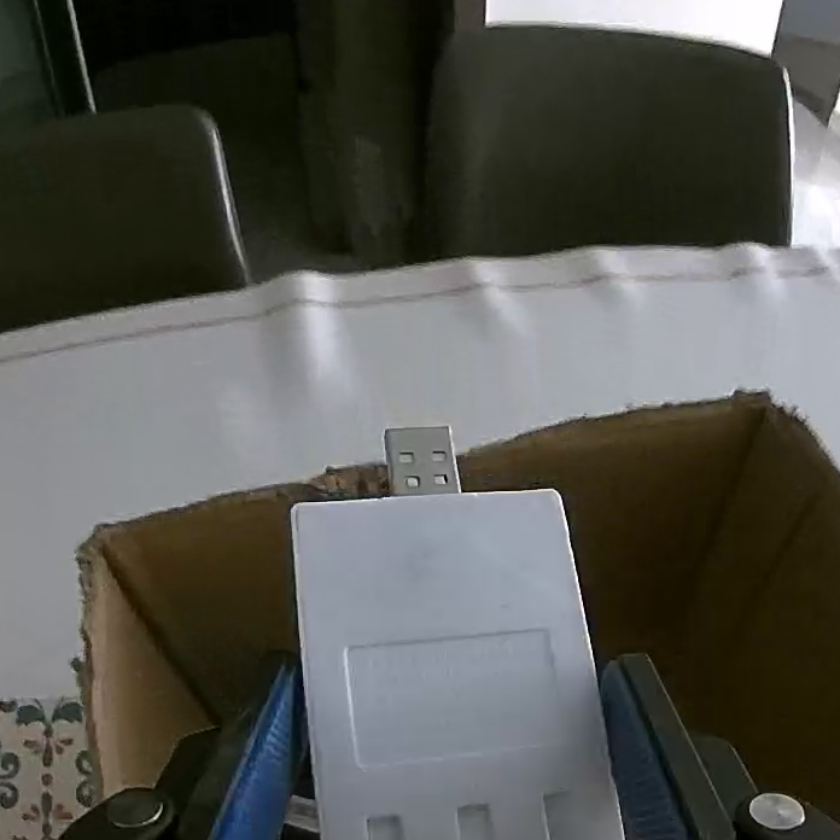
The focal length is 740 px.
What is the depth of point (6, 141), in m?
0.46
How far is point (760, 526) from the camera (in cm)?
26.9
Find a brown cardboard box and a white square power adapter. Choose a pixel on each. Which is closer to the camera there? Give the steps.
Brown cardboard box: pixel (727, 554), depth ≈ 29.8 cm
White square power adapter: pixel (465, 793), depth ≈ 10.7 cm
Compare the depths: 10.7 < 29.8
Closer to the camera: white square power adapter
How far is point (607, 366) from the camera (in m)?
0.47
